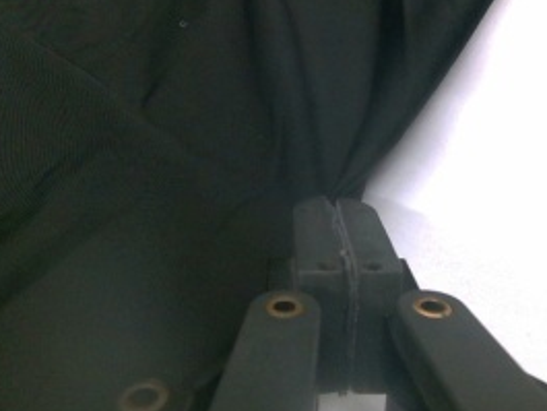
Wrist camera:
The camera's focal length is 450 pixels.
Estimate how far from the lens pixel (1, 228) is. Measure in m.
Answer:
roughly 0.141 m
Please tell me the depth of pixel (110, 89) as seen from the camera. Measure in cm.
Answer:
roughly 15.9 cm
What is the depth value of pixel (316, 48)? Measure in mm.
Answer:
roughly 152 mm
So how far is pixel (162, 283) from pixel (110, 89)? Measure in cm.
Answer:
roughly 7.5 cm
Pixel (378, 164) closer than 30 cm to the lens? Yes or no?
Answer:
yes
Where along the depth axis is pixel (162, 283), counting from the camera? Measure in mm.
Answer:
roughly 126 mm
